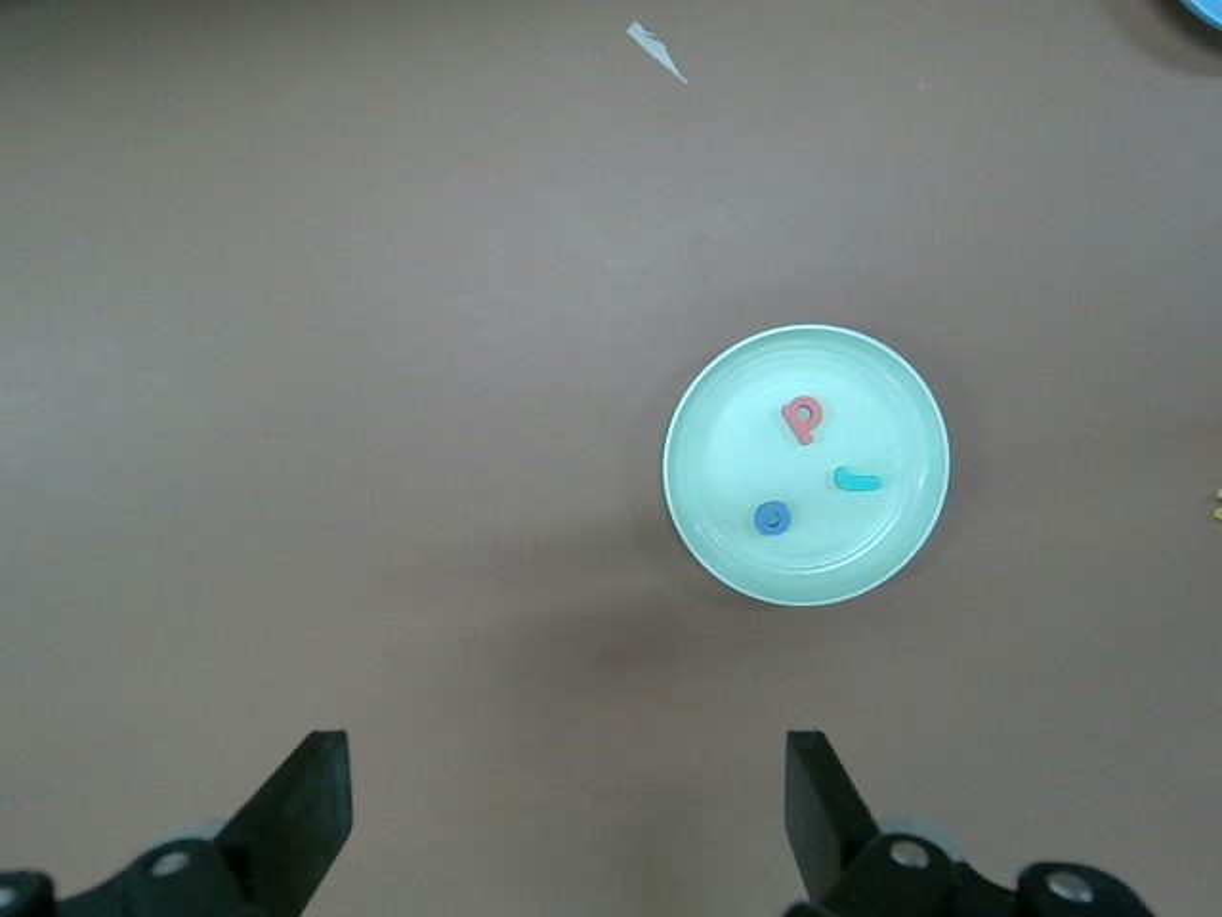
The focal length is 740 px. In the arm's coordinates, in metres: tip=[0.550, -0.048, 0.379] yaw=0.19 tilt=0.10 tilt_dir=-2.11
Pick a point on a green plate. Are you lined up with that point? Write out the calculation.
Green plate: at (808, 449)
Spot straight below the gripper: (639, 464)
Gap right in the picture: about 0.122 m
Gap up in the picture: about 0.010 m
Picture right, in the arm's axes = (cos(yaw), sin(yaw)) = (cos(0.19), sin(0.19)) = (0.982, 0.189)
Picture up, in the arm's axes = (-sin(yaw), cos(yaw)) = (-0.189, 0.982)
Move = gap right * picture right + gap up * picture up = 0.122 * (0.982, 0.189) + 0.010 * (-0.189, 0.982) = (0.118, 0.033) m
Goal = tip + move = (0.550, -0.048) + (0.118, 0.033) = (0.668, -0.015) m
Length of the move = sqrt(0.118^2 + 0.033^2) = 0.123 m
Lined up (within 0.02 m)? 0.123 >= 0.02, so no
